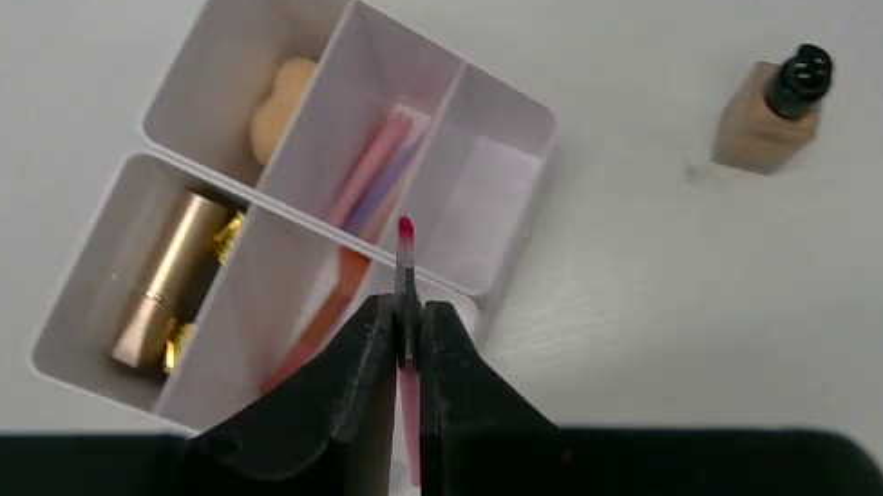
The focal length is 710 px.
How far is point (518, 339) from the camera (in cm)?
37.5
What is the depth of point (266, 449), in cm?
7.2
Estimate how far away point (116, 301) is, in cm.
30.0
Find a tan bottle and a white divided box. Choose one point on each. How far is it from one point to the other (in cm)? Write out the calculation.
Tan bottle: at (768, 122), depth ≈ 31.3 cm
White divided box: at (484, 136), depth ≈ 39.4 cm
Gap in the image plane ≈ 12.1 cm
Depth gap = 39.4 − 31.3 = 8.1 cm
Straight-line distance = √(gap in the image plane² + depth gap²) = √(12.1² + 8.1²) = 14.6 cm
